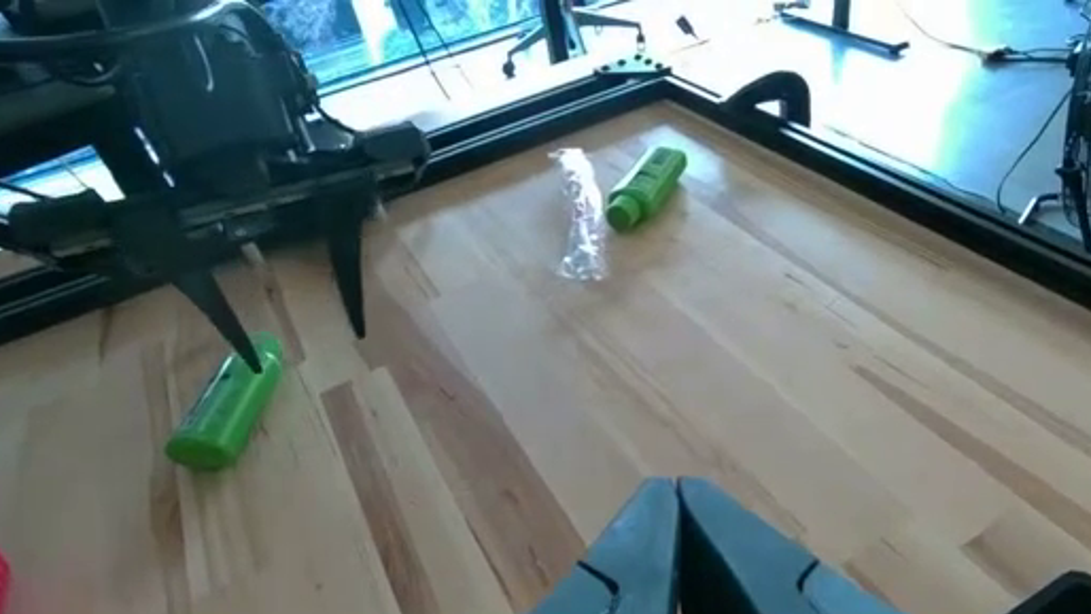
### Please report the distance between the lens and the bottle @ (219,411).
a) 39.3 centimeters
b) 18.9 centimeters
a

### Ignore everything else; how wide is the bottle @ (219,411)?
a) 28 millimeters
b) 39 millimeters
b

